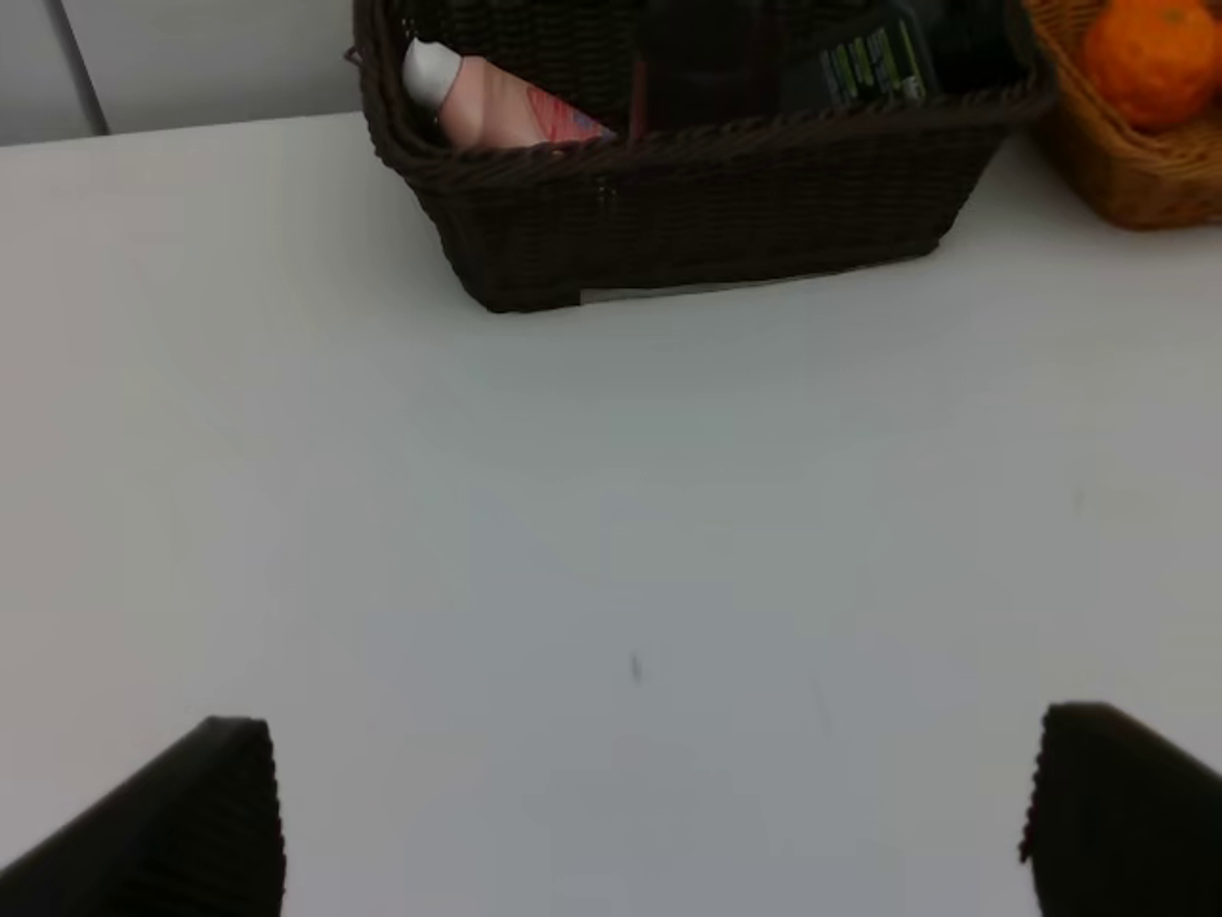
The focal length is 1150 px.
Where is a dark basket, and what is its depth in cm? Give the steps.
Location: (825, 191)
Edge pixels: (379, 155), (991, 155)
Size in pixels = 991 - 379 = 612 px
Real size ≈ 26.3 cm
Depth = focal length · real size / size in pixels = 1150 · 26.3 / 612 = 49.4 cm
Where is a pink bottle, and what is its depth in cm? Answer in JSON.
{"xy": [485, 106], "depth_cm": 52.3}
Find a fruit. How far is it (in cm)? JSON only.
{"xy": [1148, 52], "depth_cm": 57.4}
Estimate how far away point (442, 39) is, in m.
0.597
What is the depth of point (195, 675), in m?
0.418
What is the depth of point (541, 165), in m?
0.458
